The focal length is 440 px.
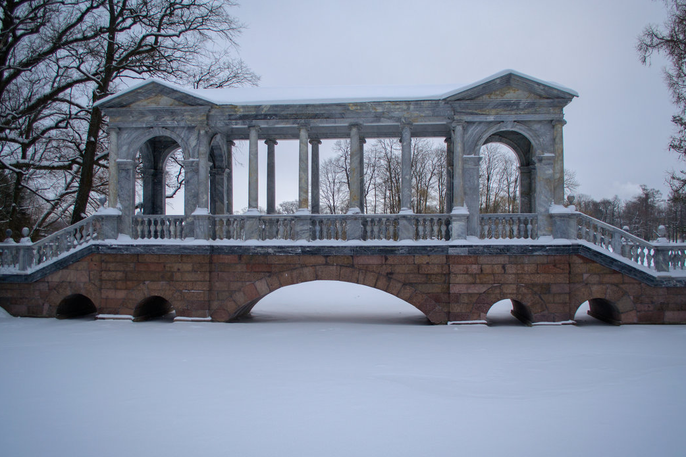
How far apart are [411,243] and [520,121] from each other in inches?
175

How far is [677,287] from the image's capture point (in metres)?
11.1

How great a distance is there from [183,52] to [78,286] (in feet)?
37.4

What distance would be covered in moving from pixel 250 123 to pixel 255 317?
5879mm

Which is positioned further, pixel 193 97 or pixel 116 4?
pixel 116 4

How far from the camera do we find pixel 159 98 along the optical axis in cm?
1245

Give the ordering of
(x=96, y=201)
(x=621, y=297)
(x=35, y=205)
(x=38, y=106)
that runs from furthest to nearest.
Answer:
(x=35, y=205)
(x=96, y=201)
(x=38, y=106)
(x=621, y=297)

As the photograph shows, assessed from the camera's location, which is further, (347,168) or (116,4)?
(347,168)

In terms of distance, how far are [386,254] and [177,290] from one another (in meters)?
5.79

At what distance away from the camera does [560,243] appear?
1124cm

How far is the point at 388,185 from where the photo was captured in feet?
110

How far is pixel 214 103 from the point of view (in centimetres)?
1219

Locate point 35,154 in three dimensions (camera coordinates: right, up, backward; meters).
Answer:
(-12.30, 2.95, -17.68)

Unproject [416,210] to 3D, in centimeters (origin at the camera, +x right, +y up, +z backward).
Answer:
(543, 135, -3221)

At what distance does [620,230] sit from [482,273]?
368 centimetres

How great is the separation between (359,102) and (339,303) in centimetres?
952

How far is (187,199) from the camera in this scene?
496 inches

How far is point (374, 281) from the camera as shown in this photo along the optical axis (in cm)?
1151

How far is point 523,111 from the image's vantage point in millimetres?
11755

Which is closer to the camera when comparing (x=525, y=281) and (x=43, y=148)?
(x=525, y=281)

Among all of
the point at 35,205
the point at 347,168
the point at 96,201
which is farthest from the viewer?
the point at 347,168

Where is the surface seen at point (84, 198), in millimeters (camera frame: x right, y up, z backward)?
(-9825, 1120, -16715)

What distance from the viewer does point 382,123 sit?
1258 centimetres
